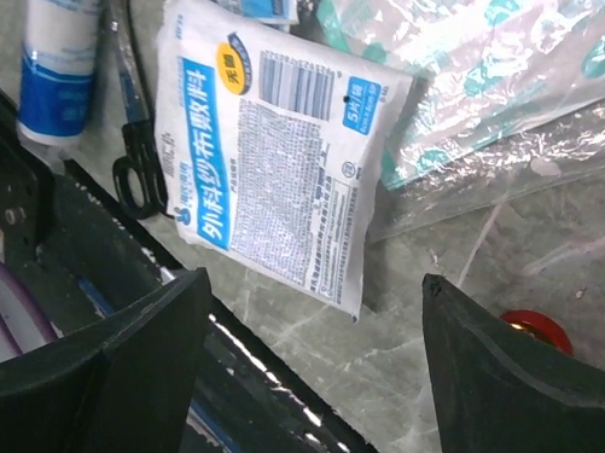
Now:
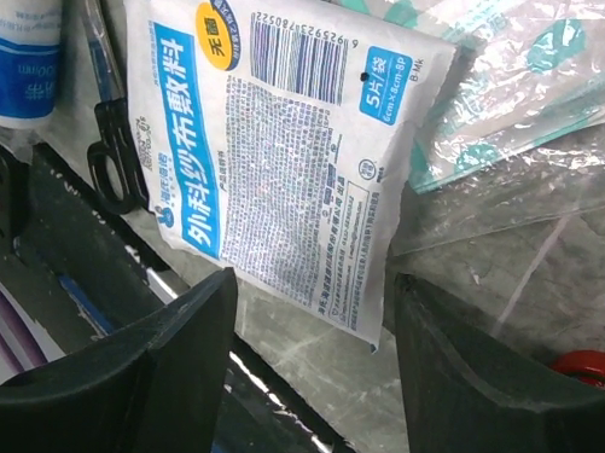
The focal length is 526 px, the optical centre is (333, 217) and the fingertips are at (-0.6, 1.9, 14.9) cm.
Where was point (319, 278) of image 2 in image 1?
[311, 261]
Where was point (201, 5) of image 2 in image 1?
[221, 44]
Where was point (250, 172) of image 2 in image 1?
[256, 175]
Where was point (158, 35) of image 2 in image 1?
[185, 67]
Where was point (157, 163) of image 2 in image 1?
[178, 171]
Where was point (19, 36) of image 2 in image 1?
[62, 67]
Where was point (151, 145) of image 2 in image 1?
[174, 156]
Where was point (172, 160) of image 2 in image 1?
[191, 167]
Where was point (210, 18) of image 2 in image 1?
[228, 54]
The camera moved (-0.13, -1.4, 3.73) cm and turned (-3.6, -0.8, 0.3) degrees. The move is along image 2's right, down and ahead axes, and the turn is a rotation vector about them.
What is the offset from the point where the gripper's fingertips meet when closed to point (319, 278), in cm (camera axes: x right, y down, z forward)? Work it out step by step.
Same point in image 1: (311, 261)
Lens distortion: small
Without the rotation = (311, 261) rotated by (3.6, 0.8, -0.3) degrees = (319, 228)
Parallax in y = 228 − 278 = -50 px
Pixels from centre = 228 − 217 = 11 px
Depth = (focal length × move down − pixels from centre × move ahead) / parallax = (526 × (-1.4) − 11 × 3.73) / (-50) = (-736.4 − 41.03) / (-50) = -777.43 / (-50) = 15.5 cm
Right of the camera = (x − centre x) × depth / focal length = (319 − 333) × 15.5 / 526 = -0.4 cm
Down from the camera = (y − centre y) × depth / focal length = (278 − 217) × 15.5 / 526 = 1.8 cm
From the fingertips = (right, down, depth) − fingertips = (-0.4, 1.8, 15.5) − (-0.6, 1.9, 14.9) = (0.2, -0.1, 0.6) cm
Would the fingertips close on that exact spot? yes
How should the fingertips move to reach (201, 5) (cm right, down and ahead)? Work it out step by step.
Same point in image 1: (221, 44)
Lens distortion: small
Without the rotation = (221, 44) rotated by (3.6, 0.8, -0.3) degrees = (225, 8)
Parallax in x = 225 − 201 = 24 px
Pixels from centre = 225 − 333 = -108 px
Depth = (focal length × move right − pixels from centre × move ahead) / parallax = (526 × (-0.13) − (-108) × 3.73) / 24 = (-68.38 − (-402.84)) / 24 = 334.46 / 24 = 13.9 cm
Right of the camera = (x − centre x) × depth / focal length = (201 − 333) × 13.9 / 526 = -3.5 cm
Down from the camera = (y − centre y) × depth / focal length = (5 − 217) × 13.9 / 526 = -5.6 cm
From the fingertips = (right, down, depth) − fingertips = (-3.5, -5.6, 13.9) − (-0.6, 1.9, 14.9) = (-2.9, -7.5, -1.0) cm
Would the fingertips close on that exact spot? no
